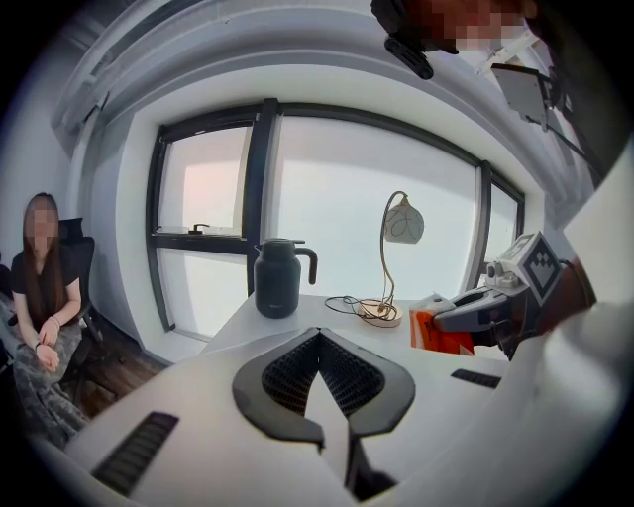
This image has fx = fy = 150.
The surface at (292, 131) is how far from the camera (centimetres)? 75.9
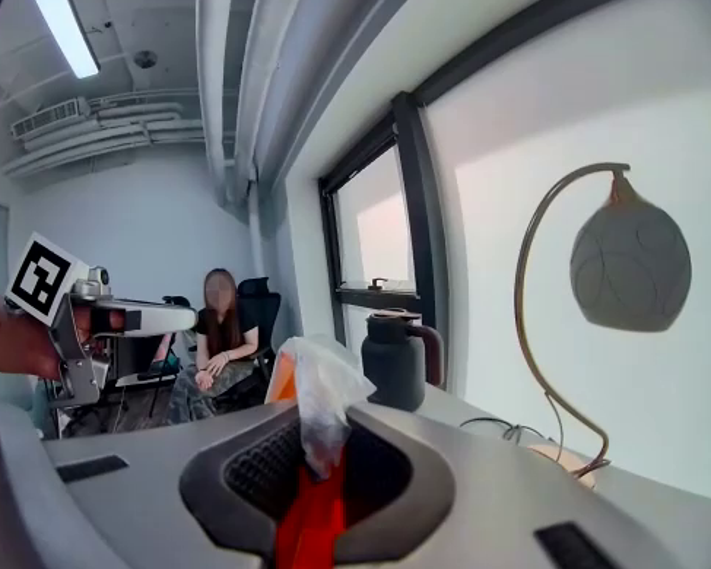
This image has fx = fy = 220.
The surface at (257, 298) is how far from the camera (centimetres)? 171.5
